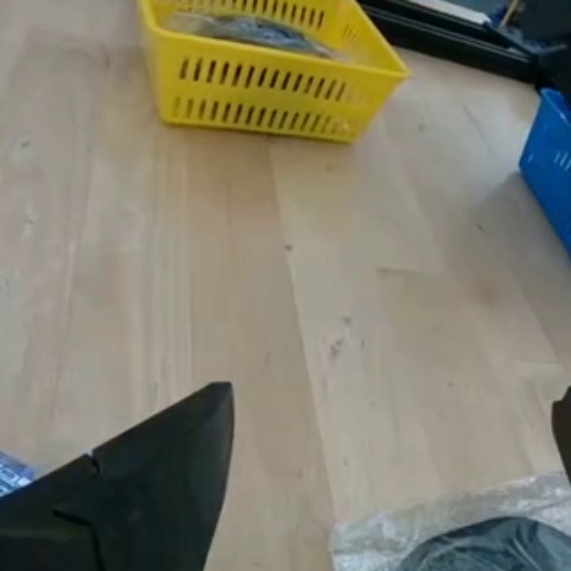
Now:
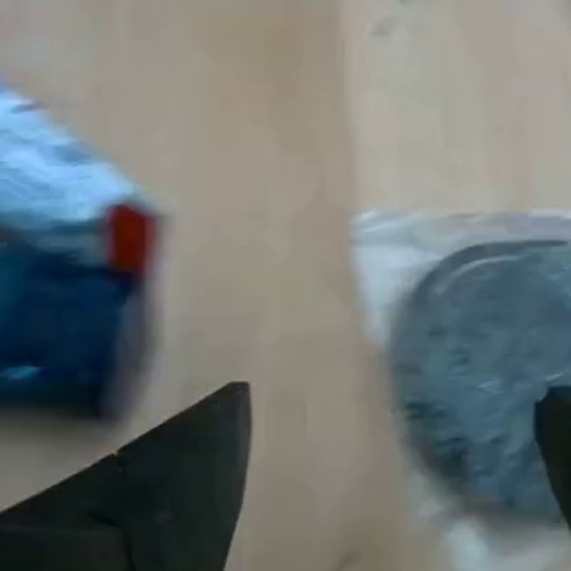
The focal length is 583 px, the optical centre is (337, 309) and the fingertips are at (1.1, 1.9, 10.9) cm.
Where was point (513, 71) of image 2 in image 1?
[440, 362]
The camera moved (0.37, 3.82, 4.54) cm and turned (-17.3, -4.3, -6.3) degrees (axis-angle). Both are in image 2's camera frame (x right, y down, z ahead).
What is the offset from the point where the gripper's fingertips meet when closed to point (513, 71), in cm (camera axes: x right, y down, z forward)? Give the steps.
In image 1: (440, 362)
Lens distortion: small
Without the rotation = (440, 362) rotated by (17.3, 4.3, 6.3) degrees = (491, 198)
Parallax in y = 198 − 71 = 127 px
Pixels from centre = 198 − 309 = -111 px
Depth = (focal length × move down − pixels from centre × move ahead) / parallax = (583 × 3.82 − (-111) × 4.54) / 127 = (2227.06 − (-503.94)) / 127 = 2731 / 127 = 21.5 cm
Right of the camera = (x − centre x) × depth / focal length = (513 − 337) × 21.5 / 583 = 6.5 cm
Down from the camera = (y − centre y) × depth / focal length = (71 − 309) × 21.5 / 583 = -8.8 cm
From the fingertips = (right, down, depth) − fingertips = (6.5, -8.8, 21.5) − (1.1, 1.9, 10.9) = (5.4, -10.7, 10.6) cm
Between the fingers? no
